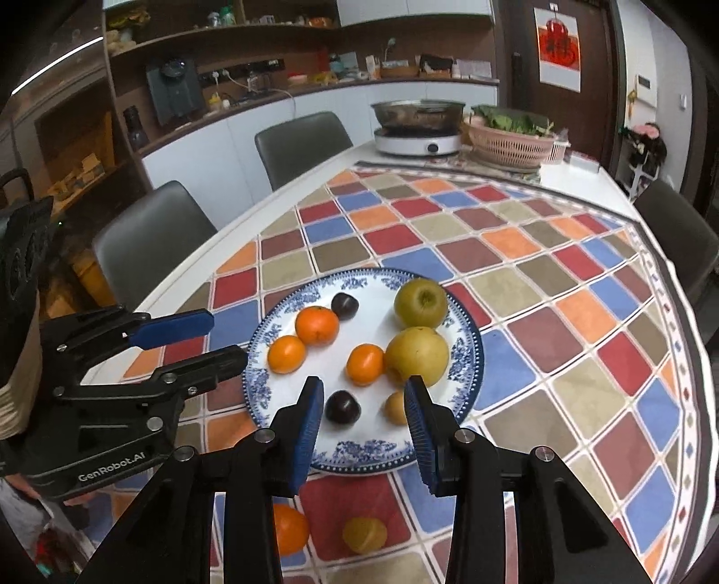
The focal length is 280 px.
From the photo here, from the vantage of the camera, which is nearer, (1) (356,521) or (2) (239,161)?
(1) (356,521)

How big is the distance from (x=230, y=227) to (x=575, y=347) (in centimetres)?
58.7

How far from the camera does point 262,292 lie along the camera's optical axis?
33.3cm

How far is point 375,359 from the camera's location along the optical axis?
0.214 metres

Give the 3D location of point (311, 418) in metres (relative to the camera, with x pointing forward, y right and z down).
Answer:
(0.093, -0.019, 0.039)

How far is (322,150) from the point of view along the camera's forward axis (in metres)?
0.828

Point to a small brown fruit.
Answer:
(396,408)

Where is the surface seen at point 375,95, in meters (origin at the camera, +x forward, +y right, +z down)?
(1.471, 0.082, -1.449)

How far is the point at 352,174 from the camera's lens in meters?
0.588

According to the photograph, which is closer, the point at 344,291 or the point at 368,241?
the point at 344,291

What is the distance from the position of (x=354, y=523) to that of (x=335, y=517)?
25 mm

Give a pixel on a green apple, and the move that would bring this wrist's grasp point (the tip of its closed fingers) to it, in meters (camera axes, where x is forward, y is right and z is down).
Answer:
(420,302), offset (0.098, 0.046, -0.042)

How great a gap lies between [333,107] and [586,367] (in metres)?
1.646

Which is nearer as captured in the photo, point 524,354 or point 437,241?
point 524,354

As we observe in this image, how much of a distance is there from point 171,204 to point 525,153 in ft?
3.147

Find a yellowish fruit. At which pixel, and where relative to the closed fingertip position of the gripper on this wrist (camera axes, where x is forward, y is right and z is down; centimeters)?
[364, 533], offset (-0.1, -0.1, 10.0)

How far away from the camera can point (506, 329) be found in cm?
24.5

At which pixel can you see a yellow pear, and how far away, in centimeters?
(417,356), 19.2 centimeters

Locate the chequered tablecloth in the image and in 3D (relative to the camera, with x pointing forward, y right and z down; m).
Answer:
(562,342), at (0.223, 0.197, 0.033)

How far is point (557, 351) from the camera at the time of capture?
0.714ft

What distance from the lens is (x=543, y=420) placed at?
0.583 ft

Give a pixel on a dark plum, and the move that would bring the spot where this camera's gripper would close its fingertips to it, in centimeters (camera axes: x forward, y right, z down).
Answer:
[345, 306], offset (13.8, -1.9, -4.0)

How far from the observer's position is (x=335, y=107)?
4.181 feet
